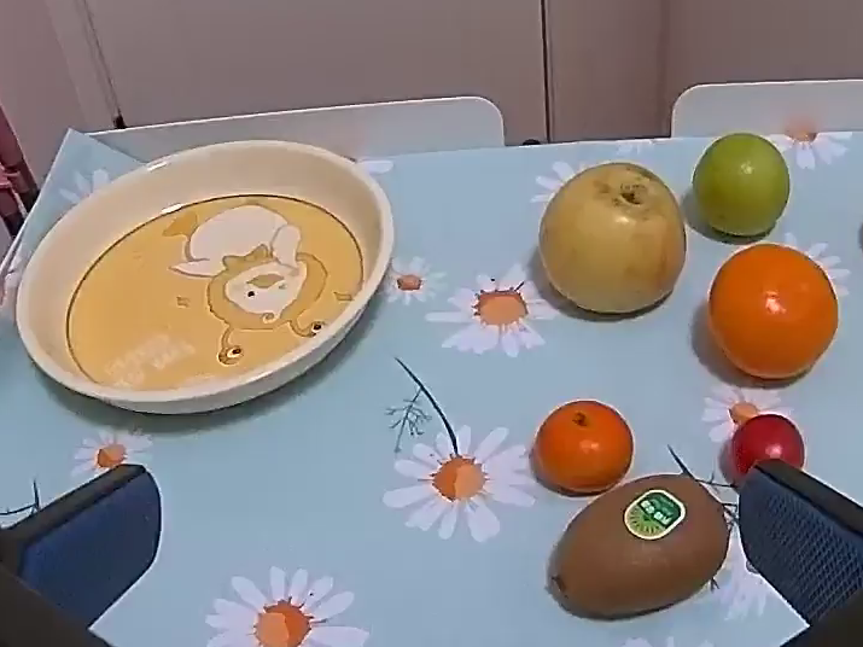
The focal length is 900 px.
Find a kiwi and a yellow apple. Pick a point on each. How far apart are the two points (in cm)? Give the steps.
Kiwi: at (652, 538), depth ≈ 29.8 cm
Yellow apple: at (612, 228), depth ≈ 40.2 cm
Difference in the image plane ≈ 11.2 cm
Depth difference = 40.2 − 29.8 = 10.4 cm
Total distance = √(difference in the image plane² + depth difference²) = √(11.2² + 10.4²) = 15.3 cm
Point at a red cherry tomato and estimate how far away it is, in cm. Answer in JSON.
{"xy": [765, 435], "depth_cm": 33.9}
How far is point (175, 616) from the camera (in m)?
0.33
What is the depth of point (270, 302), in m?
0.45
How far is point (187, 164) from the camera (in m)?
0.51
